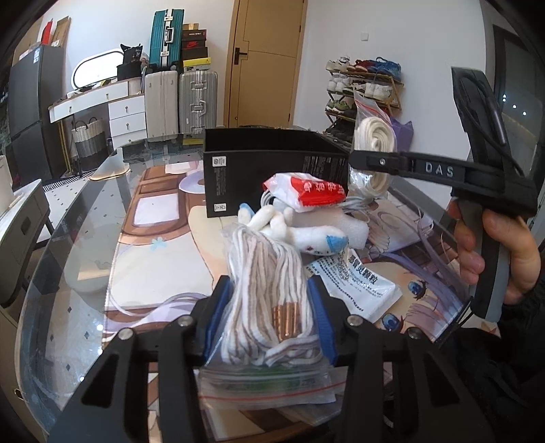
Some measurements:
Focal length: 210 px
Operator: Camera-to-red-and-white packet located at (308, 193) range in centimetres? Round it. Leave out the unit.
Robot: 16
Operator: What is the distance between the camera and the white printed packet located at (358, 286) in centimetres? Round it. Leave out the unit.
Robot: 15
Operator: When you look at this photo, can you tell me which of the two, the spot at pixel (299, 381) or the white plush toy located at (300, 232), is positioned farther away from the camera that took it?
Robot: white plush toy located at (300, 232)
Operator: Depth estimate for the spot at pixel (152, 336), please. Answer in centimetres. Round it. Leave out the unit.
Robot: 7
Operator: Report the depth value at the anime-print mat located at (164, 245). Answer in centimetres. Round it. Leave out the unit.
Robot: 18
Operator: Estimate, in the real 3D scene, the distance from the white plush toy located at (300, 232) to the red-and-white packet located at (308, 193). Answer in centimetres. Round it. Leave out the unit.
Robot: 3
